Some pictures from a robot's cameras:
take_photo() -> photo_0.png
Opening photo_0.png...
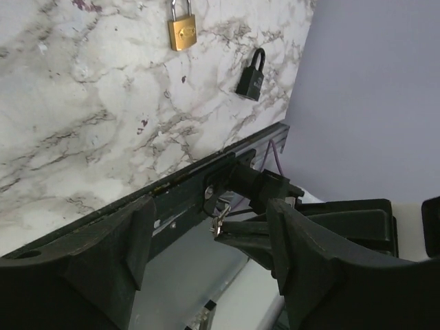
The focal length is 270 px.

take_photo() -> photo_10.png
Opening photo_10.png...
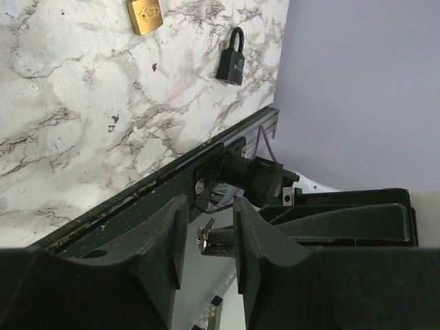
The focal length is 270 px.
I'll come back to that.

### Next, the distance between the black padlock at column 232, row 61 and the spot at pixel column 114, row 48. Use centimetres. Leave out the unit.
21.4

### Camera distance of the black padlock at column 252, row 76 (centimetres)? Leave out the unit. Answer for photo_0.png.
46.0

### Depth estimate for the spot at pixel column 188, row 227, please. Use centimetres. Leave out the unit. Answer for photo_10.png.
52.0

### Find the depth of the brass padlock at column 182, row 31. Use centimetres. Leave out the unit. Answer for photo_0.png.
30.0

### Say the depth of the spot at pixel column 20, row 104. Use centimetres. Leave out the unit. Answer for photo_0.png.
20.5

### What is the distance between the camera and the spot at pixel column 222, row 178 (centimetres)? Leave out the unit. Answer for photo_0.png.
55.0

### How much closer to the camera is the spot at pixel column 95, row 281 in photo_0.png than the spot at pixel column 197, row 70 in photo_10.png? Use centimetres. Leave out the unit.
31.6

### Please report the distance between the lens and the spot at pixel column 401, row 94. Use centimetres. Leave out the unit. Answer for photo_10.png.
61.1

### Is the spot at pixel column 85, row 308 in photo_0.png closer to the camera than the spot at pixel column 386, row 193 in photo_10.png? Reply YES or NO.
YES

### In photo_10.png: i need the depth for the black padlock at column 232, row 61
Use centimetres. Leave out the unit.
43.1

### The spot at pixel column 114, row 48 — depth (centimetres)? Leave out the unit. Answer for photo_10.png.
26.4

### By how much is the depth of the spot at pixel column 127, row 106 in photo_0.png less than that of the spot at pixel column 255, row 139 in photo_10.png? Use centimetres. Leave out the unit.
40.8

